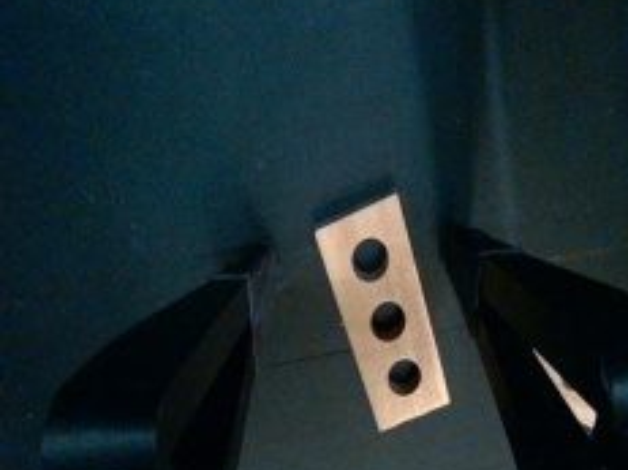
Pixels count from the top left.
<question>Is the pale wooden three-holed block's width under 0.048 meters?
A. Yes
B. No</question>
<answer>A. Yes</answer>
